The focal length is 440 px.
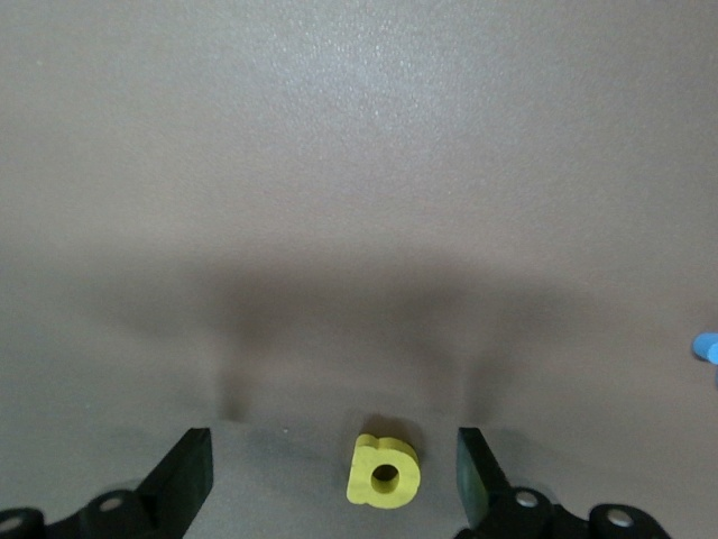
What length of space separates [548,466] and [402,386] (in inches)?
2.48

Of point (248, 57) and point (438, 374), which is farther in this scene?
point (438, 374)

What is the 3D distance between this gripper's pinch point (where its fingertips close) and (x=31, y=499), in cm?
11.8

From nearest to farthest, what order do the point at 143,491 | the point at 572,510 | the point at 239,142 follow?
the point at 143,491
the point at 239,142
the point at 572,510

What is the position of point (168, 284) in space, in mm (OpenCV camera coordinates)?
(-65, 3, 146)

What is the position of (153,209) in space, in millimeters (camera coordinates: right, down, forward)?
(-68, -21, 140)

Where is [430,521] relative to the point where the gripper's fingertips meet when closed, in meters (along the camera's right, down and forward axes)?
(0.036, 0.032, 0.000)

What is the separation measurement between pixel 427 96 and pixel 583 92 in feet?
0.156

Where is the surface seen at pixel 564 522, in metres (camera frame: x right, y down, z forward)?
(0.048, 0.059, 0.103)

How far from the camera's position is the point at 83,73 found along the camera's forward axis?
0.132m

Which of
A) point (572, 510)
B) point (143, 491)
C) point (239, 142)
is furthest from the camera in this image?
point (572, 510)

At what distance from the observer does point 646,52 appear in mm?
129

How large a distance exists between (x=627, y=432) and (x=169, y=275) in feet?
0.559

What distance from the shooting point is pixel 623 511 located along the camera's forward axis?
0.097 meters

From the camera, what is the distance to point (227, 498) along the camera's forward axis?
163 mm

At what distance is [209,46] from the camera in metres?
0.130

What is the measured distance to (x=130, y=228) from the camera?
0.142 m

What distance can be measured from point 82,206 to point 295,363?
3.43 inches

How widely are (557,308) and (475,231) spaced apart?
0.039 m

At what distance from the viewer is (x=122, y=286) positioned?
0.146m

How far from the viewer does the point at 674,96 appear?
0.430ft

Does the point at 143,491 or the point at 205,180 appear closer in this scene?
the point at 143,491

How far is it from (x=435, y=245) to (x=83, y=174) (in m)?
0.116

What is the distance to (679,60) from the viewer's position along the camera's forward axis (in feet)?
0.423

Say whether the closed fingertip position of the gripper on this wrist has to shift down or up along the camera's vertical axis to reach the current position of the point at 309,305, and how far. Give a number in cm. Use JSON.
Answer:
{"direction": "up", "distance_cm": 5.2}

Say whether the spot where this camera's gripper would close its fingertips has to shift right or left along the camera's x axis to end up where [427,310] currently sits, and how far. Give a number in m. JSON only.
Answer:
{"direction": "right", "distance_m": 0.032}

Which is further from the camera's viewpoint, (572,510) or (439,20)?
(572,510)
